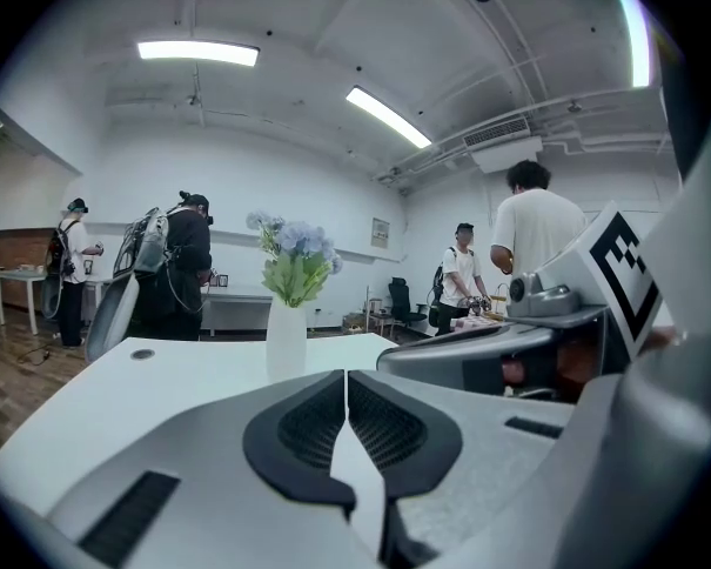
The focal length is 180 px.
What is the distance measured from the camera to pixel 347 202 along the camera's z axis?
297.9 cm

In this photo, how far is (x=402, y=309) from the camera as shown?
332.4 cm

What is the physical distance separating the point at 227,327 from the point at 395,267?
10.826 ft

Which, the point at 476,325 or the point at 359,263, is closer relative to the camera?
the point at 476,325

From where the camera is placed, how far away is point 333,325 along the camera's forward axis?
3.126 m

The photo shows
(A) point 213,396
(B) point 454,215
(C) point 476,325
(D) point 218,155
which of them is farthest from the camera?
(B) point 454,215

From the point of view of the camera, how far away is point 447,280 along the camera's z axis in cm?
183.9

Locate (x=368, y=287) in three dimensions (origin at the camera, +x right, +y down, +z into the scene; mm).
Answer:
(211, 47, 2884)

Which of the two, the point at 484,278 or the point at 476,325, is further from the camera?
the point at 484,278

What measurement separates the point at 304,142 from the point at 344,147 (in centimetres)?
64.5

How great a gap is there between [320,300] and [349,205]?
1.760 meters

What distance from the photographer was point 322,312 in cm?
298.6

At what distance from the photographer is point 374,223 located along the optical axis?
333.8cm

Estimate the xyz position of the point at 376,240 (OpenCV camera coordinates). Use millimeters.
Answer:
(415, -861, 3399)

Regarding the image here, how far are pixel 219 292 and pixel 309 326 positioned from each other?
1.662 meters

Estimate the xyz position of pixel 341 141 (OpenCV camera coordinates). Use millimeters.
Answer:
(-196, -2246, 2342)

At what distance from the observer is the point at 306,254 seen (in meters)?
0.262

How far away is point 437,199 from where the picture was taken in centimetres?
308.6

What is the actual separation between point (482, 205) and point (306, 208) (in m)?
2.839

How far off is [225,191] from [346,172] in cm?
203.1

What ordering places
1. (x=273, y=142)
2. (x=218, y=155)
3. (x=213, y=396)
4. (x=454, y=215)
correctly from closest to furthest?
(x=213, y=396) → (x=218, y=155) → (x=273, y=142) → (x=454, y=215)

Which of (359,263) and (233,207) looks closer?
(233,207)

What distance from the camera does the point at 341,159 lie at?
2732 millimetres
